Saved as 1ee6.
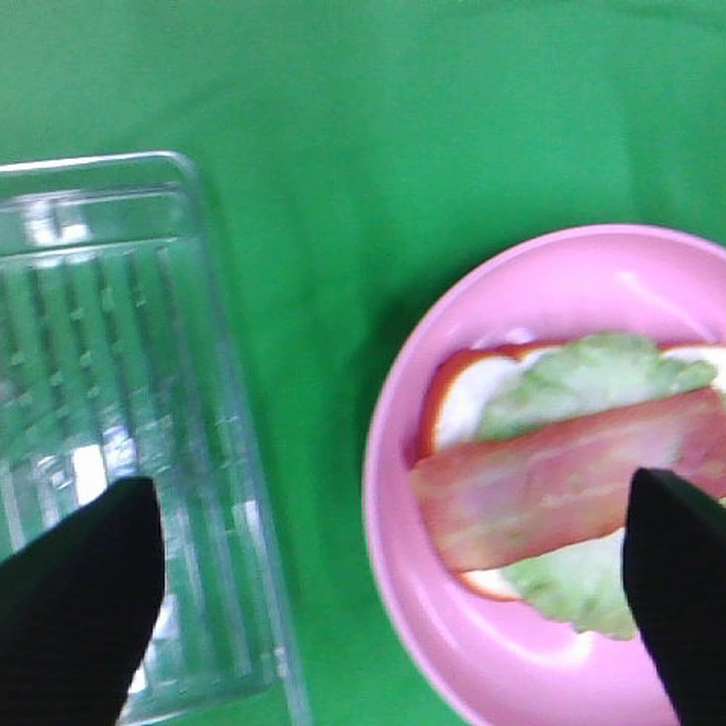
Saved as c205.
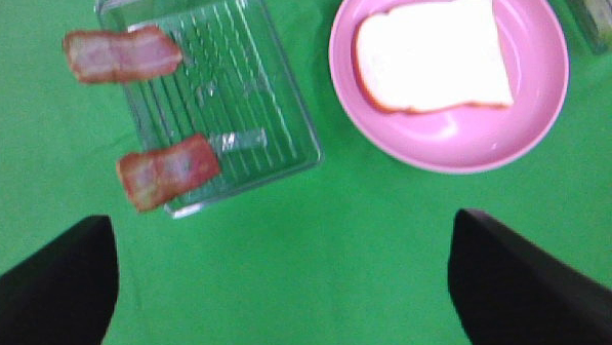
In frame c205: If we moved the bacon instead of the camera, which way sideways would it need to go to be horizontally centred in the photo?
Right.

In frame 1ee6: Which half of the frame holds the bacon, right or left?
Right.

